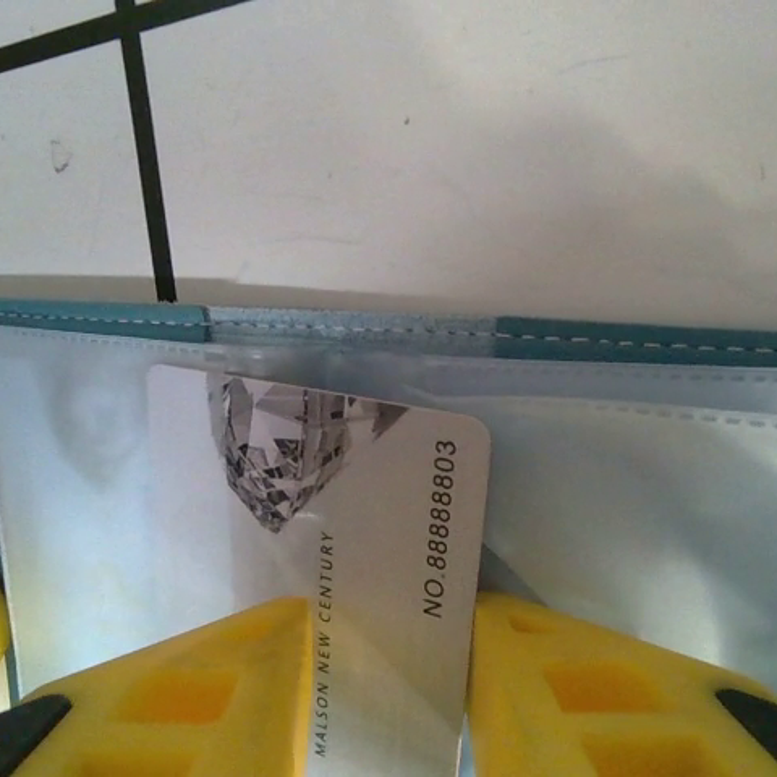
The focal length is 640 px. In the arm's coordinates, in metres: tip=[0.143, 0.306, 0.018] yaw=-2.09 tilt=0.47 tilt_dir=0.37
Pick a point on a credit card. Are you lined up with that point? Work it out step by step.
Credit card: at (340, 486)
Spot straight below the gripper: (386, 631)
Error right in the picture ≈ -0.005 m
Error up in the picture ≈ 0.023 m
Picture right, in the arm's axes = (cos(yaw), sin(yaw)) = (cos(-2.09), sin(-2.09)) = (-0.496, -0.868)
Picture up, in the arm's axes = (-sin(yaw), cos(yaw)) = (0.868, -0.496)
Move = error right · picture right + error up · picture up = -0.005 · (-0.496, -0.868) + 0.023 · (0.868, -0.496) = (0.022, -0.007) m
New position = tip + move = (0.143, 0.306) + (0.022, -0.007) = (0.165, 0.299) m
Length of the move = √(0.022² + (-0.007)²) = 0.023 m
Lined up (within 0.02 m)? 0.023 ≥ 0.02, so no
